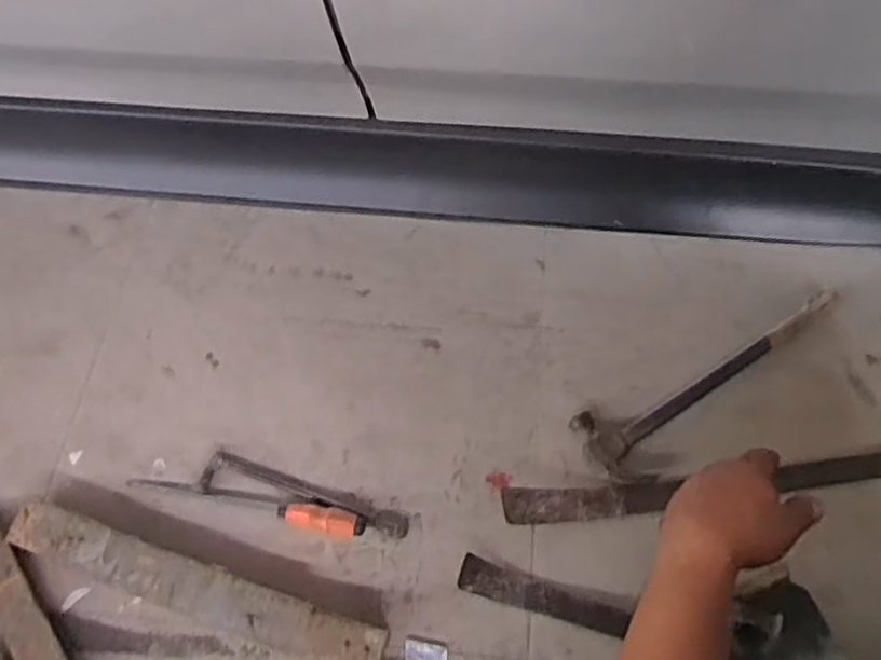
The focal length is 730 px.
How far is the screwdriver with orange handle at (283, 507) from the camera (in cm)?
87.0
